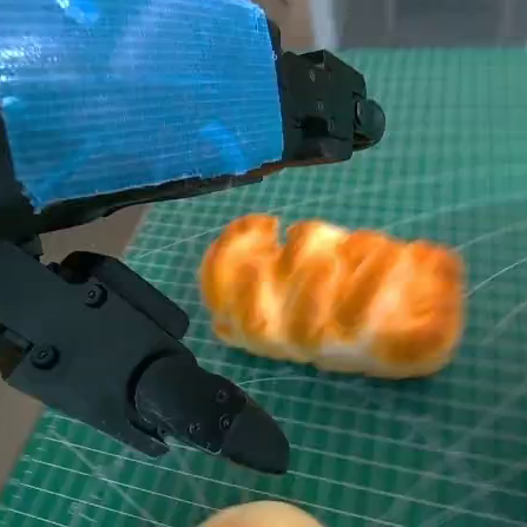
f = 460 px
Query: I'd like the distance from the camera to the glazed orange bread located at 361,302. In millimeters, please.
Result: About 177 millimeters.
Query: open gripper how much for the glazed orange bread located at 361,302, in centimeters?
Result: About 6.0 centimeters.
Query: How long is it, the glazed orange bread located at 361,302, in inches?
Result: About 4.4 inches.
